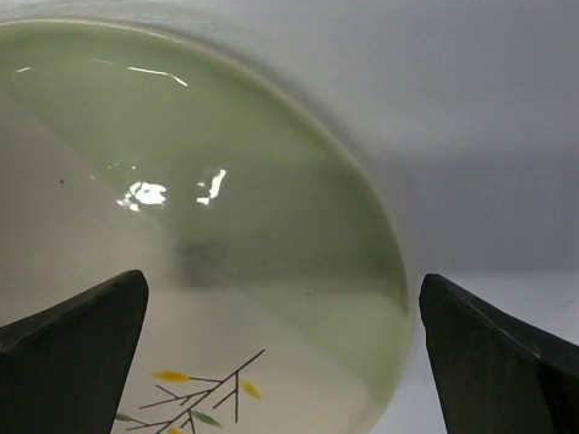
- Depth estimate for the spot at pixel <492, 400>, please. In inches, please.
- Its depth is about 3.7 inches.
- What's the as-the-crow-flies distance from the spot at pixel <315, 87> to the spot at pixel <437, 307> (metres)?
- About 0.074 metres.
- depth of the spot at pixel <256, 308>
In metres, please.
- Somewhere near 0.181 metres.
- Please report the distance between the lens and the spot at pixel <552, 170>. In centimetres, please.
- It's about 15.5 centimetres away.
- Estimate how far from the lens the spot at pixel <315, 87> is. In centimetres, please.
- Close to 14.7 centimetres.
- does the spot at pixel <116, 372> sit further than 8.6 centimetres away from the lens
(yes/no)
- yes
